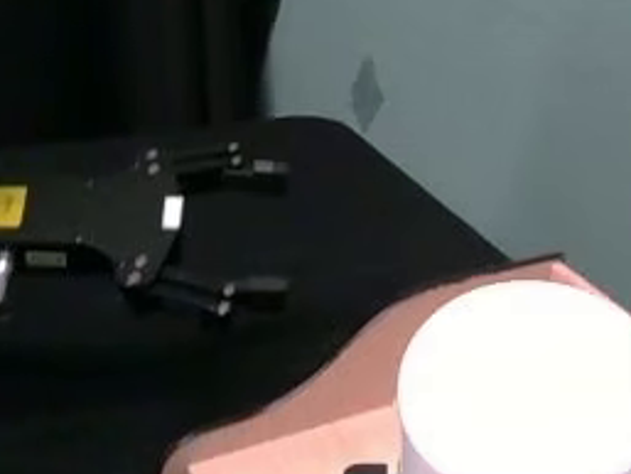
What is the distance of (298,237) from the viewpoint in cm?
75.5

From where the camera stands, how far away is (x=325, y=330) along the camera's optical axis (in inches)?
25.22

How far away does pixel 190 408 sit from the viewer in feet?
1.870

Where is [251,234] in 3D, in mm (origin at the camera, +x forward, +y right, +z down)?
(759, -47, -2)

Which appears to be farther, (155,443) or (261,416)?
(155,443)

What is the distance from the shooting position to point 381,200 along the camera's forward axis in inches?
32.09

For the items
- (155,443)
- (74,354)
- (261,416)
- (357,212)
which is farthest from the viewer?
(357,212)

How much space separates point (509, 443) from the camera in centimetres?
11.1

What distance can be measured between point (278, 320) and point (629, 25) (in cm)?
29.4

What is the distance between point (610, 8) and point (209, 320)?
31.1 cm

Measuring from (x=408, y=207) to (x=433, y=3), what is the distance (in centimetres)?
16.9

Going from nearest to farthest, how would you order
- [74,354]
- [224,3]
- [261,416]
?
1. [261,416]
2. [74,354]
3. [224,3]

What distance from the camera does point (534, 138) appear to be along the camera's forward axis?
67.5 centimetres

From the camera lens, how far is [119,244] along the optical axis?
1.518 ft

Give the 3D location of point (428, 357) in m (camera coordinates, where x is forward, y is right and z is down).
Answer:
(0.124, 0.015, 0.015)

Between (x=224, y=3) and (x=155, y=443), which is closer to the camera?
(x=155, y=443)

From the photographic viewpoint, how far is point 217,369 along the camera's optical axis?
1.981 feet

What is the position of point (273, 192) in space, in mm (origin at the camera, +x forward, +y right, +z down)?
(515, -21, -23)

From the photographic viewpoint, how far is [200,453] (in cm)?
39.8

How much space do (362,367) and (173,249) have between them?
0.371 ft

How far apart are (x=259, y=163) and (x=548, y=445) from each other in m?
0.407

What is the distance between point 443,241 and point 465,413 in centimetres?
64.1
